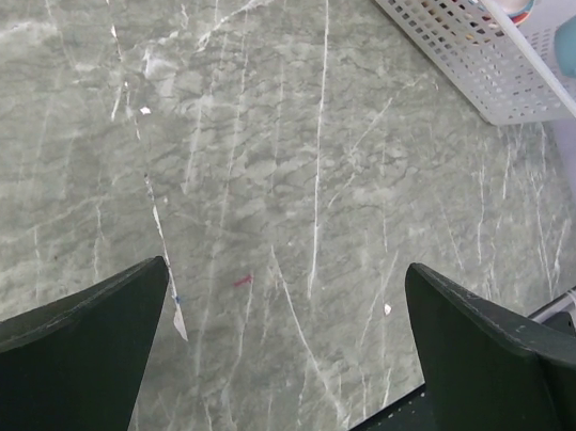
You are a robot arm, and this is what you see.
Prompt: Along the line the hand is pointing, how far ahead of the fingertips does the white plastic bin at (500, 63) lie? (Unit: millimeters)
Response: 300

Prompt: Find the left/right offset of the white plastic bin relative to the tips of the gripper. (Unit: millimeters) Count left as positive.
Response: -197

